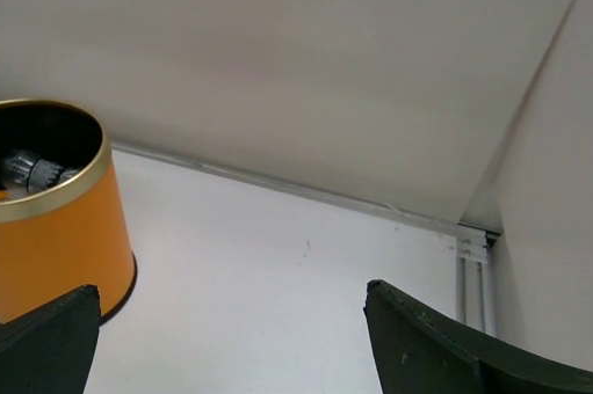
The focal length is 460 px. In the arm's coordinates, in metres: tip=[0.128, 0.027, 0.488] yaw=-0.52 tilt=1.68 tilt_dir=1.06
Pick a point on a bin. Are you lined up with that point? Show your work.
Bin: at (37, 247)
Where the gripper would land if it went straight down: below the image
Offset right in the image ≈ -0.226 m
Offset up in the image ≈ 0.276 m
Image right, in the arm's axes = (cos(yaw), sin(yaw)) = (cos(-0.52), sin(-0.52)) = (0.868, -0.497)
Image up, in the arm's axes = (-sin(yaw), cos(yaw)) = (0.497, 0.868)
Move = offset right × image right + offset up × image up = -0.226 × (0.868, -0.497) + 0.276 × (0.497, 0.868) = (-0.059, 0.352) m
Goal = tip + move = (0.128, 0.027) + (-0.059, 0.352) = (0.069, 0.379) m
Distance to move = √((-0.059)² + 0.352²) = 0.357 m
Lined up (within 0.02 m)? 0.357 ≥ 0.02, so no
